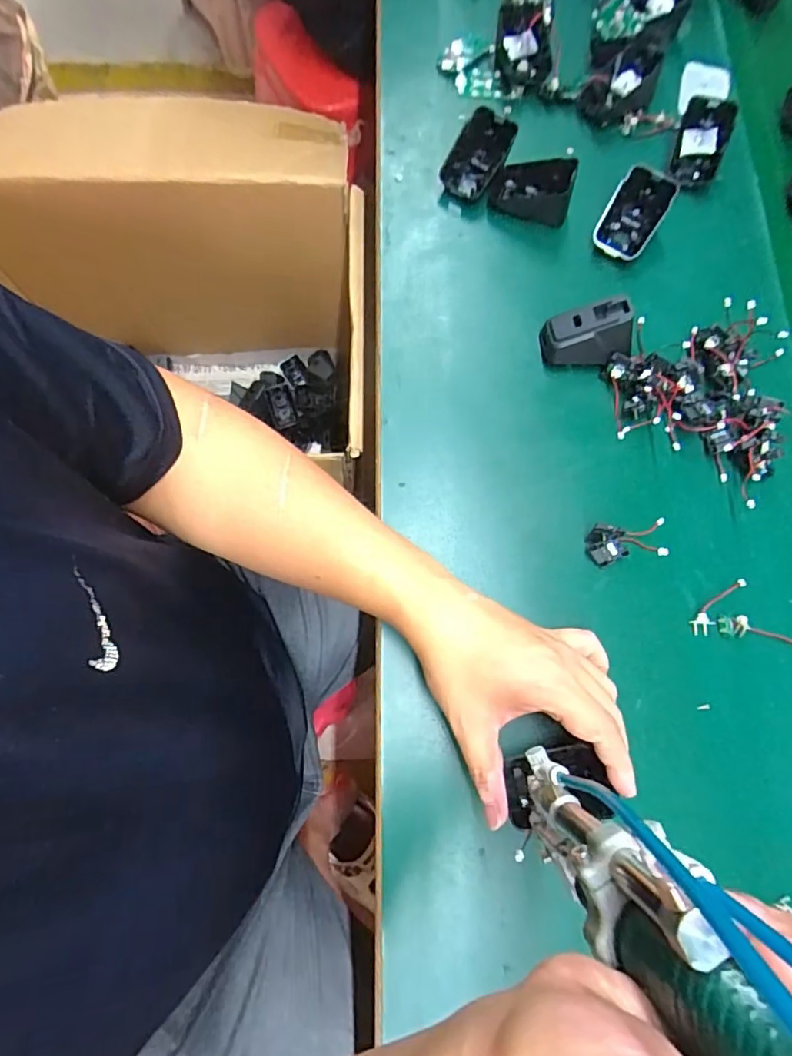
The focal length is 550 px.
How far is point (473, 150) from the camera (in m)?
0.483
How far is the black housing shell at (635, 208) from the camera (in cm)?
46.8
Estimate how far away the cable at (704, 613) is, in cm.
39.6
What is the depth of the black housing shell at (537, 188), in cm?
48.0
